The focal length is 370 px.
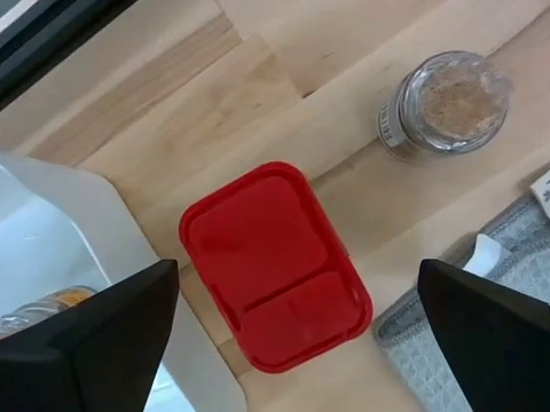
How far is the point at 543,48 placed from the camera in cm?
18.5

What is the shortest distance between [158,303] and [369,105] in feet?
0.496

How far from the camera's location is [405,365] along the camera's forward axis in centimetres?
19.2

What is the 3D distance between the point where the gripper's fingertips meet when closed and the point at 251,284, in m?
0.022

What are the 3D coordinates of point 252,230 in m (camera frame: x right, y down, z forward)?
(-0.007, 0.008, 0.123)

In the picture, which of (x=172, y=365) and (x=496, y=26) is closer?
(x=172, y=365)

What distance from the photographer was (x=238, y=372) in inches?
8.38

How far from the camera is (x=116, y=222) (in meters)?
0.187

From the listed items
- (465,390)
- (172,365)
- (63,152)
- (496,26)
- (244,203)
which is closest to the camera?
(465,390)

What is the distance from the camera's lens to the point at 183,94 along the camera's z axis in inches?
8.02

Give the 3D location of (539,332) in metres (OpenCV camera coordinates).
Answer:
(0.047, 0.023, 0.066)

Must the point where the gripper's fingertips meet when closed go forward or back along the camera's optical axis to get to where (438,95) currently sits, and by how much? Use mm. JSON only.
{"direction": "forward", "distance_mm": 26}

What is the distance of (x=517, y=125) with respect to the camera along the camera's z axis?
0.189 metres

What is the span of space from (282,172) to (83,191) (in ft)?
0.353

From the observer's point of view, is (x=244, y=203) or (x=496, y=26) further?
(x=496, y=26)

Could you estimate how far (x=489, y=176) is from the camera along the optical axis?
19.2 centimetres

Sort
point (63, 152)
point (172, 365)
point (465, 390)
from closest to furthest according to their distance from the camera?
point (465, 390) → point (172, 365) → point (63, 152)

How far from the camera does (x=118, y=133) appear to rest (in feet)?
0.685

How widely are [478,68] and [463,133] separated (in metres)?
0.024

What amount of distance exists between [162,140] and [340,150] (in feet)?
0.324

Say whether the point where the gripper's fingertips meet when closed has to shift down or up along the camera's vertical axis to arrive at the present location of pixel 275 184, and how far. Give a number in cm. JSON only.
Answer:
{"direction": "up", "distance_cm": 2.7}

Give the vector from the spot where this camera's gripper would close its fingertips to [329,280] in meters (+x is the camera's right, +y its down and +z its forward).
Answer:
(0.010, 0.004, 0.012)

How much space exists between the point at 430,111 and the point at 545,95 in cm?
9.6

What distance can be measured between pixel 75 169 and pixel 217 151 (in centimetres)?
7.3

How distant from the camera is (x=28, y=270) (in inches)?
8.55

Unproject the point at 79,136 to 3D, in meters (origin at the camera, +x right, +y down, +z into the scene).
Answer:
(-0.113, -0.040, 0.211)

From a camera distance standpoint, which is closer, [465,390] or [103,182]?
[465,390]
